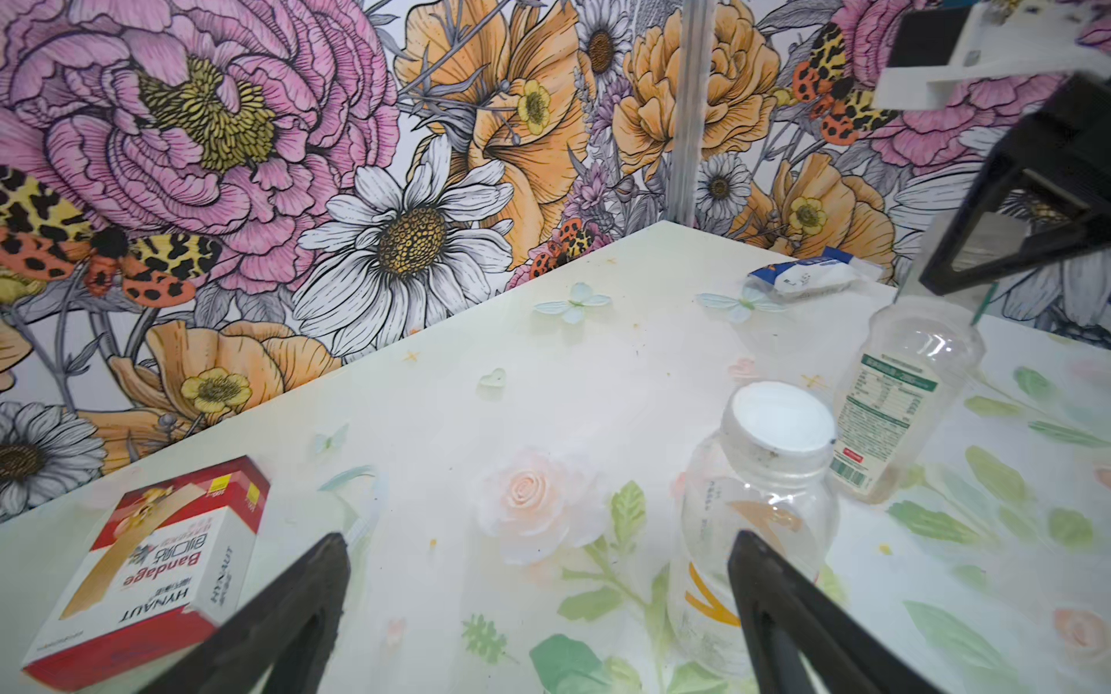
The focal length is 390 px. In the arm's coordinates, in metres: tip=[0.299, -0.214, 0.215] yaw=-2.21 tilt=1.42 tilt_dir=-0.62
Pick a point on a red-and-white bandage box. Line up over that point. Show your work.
Red-and-white bandage box: at (152, 591)
Where the gripper would land: below the image
Offset right in the image ≈ -0.301 m
Offset up in the image ≈ 0.079 m
Image right, in the arm's axes = (cos(yaw), sin(yaw)) = (cos(-2.21), sin(-2.21)) = (-0.597, -0.803)
Image up, in the arm's axes = (-sin(yaw), cos(yaw)) = (0.803, -0.597)
Move = offset right × image right + offset up × image up = -0.301 × (-0.597, -0.803) + 0.079 × (0.803, -0.597) = (0.243, 0.195) m
New position = tip + move = (0.299, -0.214) + (0.243, 0.195) = (0.542, -0.019) m
Length of the move = √(0.243² + 0.195²) = 0.312 m
Lined up already (within 0.02 m)? 0.312 ≥ 0.02, so no
